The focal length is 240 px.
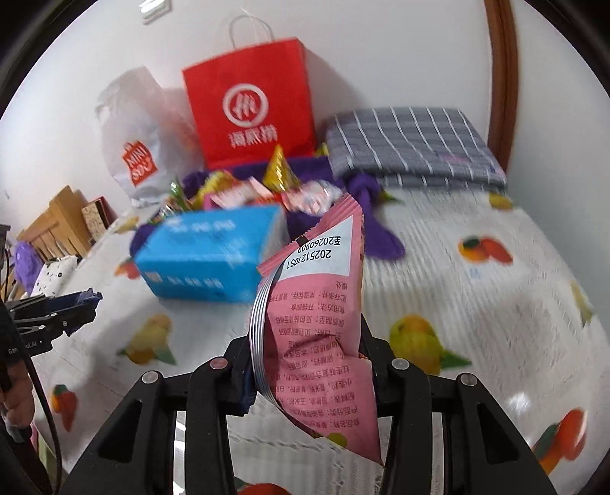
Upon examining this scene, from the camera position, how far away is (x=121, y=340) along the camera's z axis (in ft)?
0.616

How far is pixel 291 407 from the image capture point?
0.067 m

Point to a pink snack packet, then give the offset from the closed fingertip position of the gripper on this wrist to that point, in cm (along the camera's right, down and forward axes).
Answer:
(320,316), offset (0.2, -1.8, -5.4)

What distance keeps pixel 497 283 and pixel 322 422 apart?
23.3cm

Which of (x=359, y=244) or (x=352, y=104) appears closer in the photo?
(x=359, y=244)

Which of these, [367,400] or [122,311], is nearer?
[367,400]

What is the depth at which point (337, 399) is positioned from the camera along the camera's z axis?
0.208 feet

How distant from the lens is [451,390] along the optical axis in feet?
0.203

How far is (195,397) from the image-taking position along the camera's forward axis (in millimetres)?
56

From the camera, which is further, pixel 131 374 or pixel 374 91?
pixel 374 91

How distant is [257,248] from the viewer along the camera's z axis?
0.609ft

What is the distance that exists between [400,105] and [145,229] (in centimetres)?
56.0

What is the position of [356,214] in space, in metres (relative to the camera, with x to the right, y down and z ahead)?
(0.018, -0.018, 0.090)

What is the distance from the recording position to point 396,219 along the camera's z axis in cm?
28.8

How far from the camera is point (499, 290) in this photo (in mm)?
181

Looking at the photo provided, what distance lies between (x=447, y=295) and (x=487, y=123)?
548 mm

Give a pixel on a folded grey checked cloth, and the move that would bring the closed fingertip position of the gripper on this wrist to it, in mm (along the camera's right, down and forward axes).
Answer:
[412,149], offset (181, -232, 227)

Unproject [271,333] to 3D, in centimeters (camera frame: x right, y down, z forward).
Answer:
(-1.4, 2.6, 8.0)

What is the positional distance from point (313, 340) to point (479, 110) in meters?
0.656
